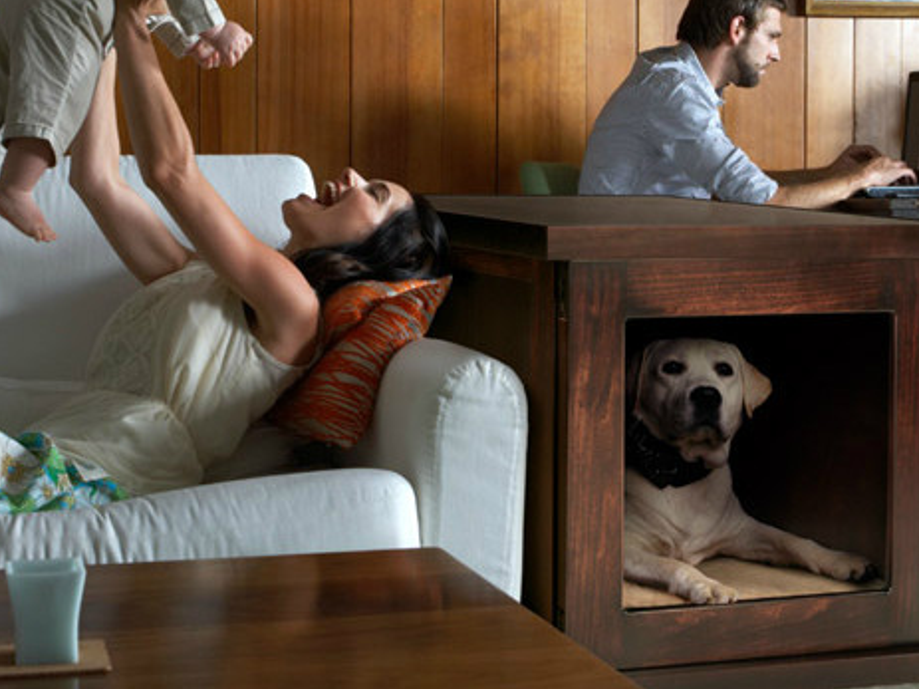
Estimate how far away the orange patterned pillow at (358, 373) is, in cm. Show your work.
Edge pixels: (413, 279), (326, 448)
True size ≈ 27.0 cm
Size in the image = √((413 − 326)² + (448 − 279)²) = 190 px
Focal length ≈ 1660 px
Depth = focal length × true size ÷ size in the image = 1660 × 27.0 ÷ 190 = 235.9 cm
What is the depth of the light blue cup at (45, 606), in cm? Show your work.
Edge pixels: (45, 559), (45, 667)
True size ≈ 8.7 cm
Size in the image = 667 − 559 = 108 px
Depth = focal length × true size ÷ size in the image = 1660 × 8.7 ÷ 108 = 133.7 cm
